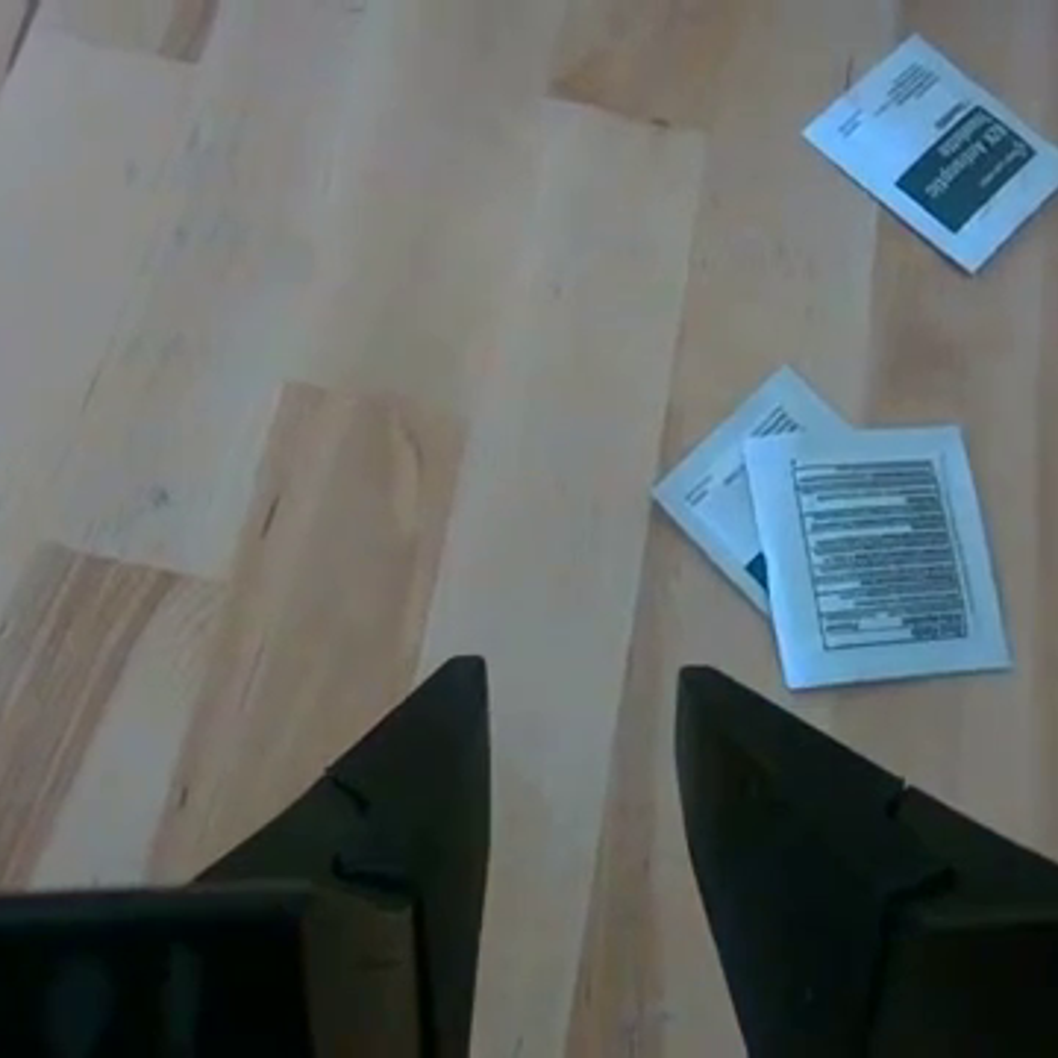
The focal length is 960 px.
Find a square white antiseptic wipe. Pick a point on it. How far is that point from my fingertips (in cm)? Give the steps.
Where the fingertips would meet: pixel (596, 704), depth ≈ 11.0 cm
Square white antiseptic wipe: pixel (921, 133), depth ≈ 24.8 cm
Forward = object depth − fingertip depth = 24.8 − 11.0 = 13.8 cm
Right of the fingertips ≈ 9.8 cm
Down from the fingertips ≈ -12.5 cm
Distance = √(forward² + right² + down²) = √(13.8² + 9.8² + (-12.5)²) = 21.0 cm
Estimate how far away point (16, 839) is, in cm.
18.5
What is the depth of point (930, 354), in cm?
23.0
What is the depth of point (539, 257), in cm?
23.0
